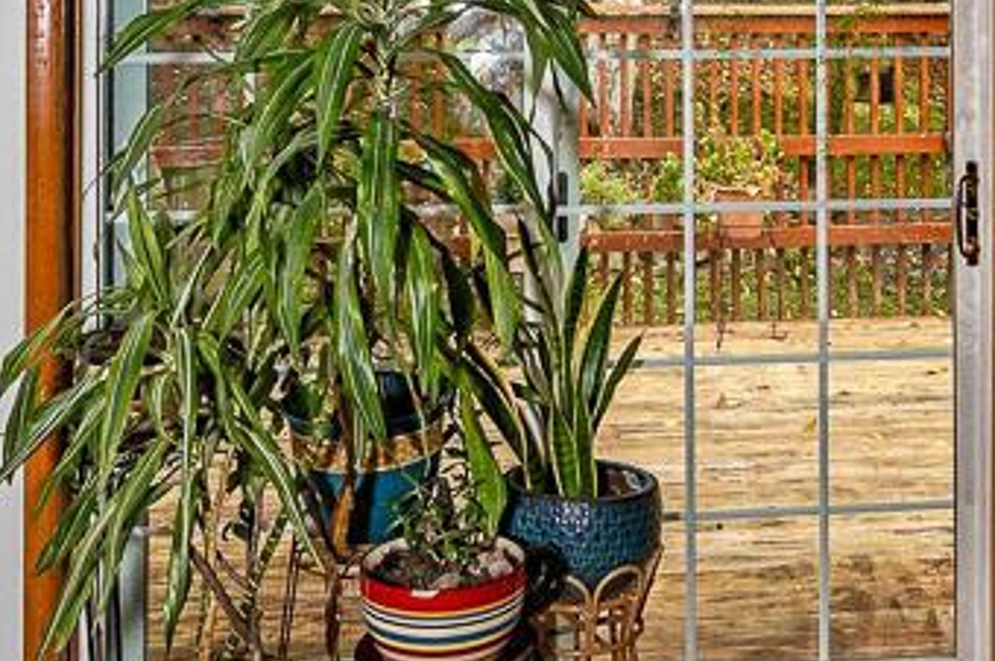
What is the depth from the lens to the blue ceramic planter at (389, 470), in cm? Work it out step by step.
Edge pixels: (293, 388), (328, 546)
True span across the line of sight ≈ 28.3 cm
Span in the image = sqrt((328 - 293)^2 + (546 - 388)^2) = 162 px
Focal length ≈ 1300 px
Distance = focal length * true span / span in the image = 1300 * 28.3 / 162 = 227.1 cm
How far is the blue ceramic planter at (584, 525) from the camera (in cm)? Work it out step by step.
Edge pixels: (505, 525), (663, 525)
True span across the line of sight ≈ 26.2 cm
Span in the image = 663 - 505 = 158 px
Distance = focal length * true span / span in the image = 1300 * 26.2 / 158 = 215.6 cm
